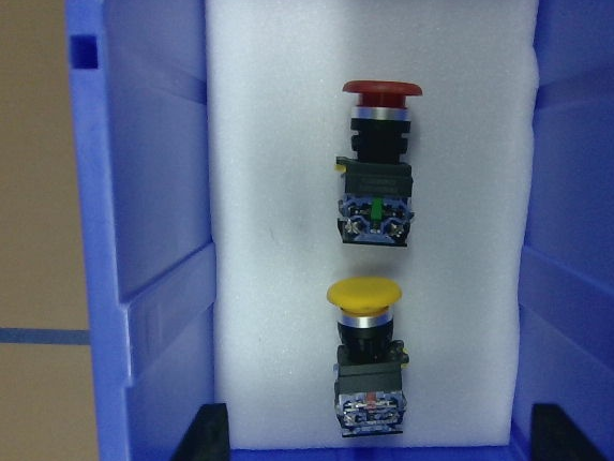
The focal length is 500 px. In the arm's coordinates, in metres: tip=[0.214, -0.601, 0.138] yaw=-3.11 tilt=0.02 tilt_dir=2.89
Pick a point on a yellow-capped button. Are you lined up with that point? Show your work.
Yellow-capped button: at (364, 342)
Spot straight below the gripper: (369, 329)
Error right in the picture ≈ -0.002 m
Error up in the picture ≈ -0.006 m
Picture right, in the arm's axes = (cos(yaw), sin(yaw)) = (cos(-3.11), sin(-3.11)) = (-1.000, -0.032)
Picture up, in the arm's axes = (-sin(yaw), cos(yaw)) = (0.032, -1.000)
Move = error right × picture right + error up × picture up = -0.002 × (-1.000, -0.032) + (-0.006) × (0.032, -1.000) = (0.002, 0.006) m
New position = tip + move = (0.214, -0.601) + (0.002, 0.006) = (0.216, -0.595) m
Length of the move = √(0.002² + 0.006²) = 0.006 m
Lined up (within 0.02 m)? 0.006 < 0.02, so yes
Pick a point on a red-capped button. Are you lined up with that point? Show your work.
Red-capped button: at (377, 159)
Spot straight below the gripper: (369, 329)
Error right in the picture ≈ 0.005 m
Error up in the picture ≈ 0.085 m
Picture right, in the arm's axes = (cos(yaw), sin(yaw)) = (cos(-3.11), sin(-3.11)) = (-1.000, -0.032)
Picture up, in the arm's axes = (-sin(yaw), cos(yaw)) = (0.032, -1.000)
Move = error right × picture right + error up × picture up = 0.005 × (-1.000, -0.032) + 0.085 × (0.032, -1.000) = (-0.002, -0.085) m
New position = tip + move = (0.214, -0.601) + (-0.002, -0.085) = (0.212, -0.686) m
Length of the move = √((-0.002)² + (-0.085)²) = 0.085 m
Lined up (within 0.02 m)? 0.085 ≥ 0.02, so no
